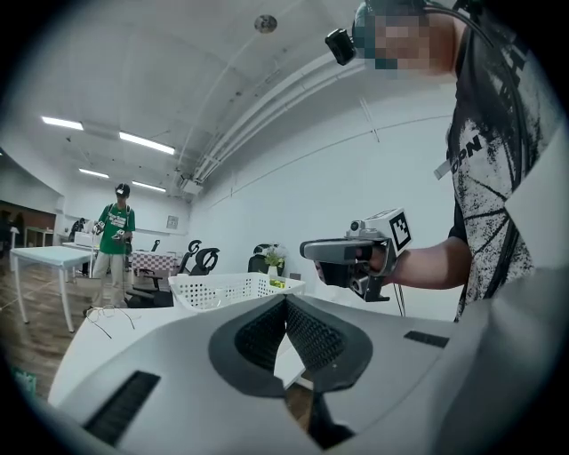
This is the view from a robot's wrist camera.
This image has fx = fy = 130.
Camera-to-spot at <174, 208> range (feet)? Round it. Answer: Around 15 ft.
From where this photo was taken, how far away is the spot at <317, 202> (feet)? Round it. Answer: Around 4 ft.
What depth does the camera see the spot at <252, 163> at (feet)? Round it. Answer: Around 7 ft.
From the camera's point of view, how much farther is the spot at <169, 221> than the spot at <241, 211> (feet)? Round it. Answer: Around 7 ft.
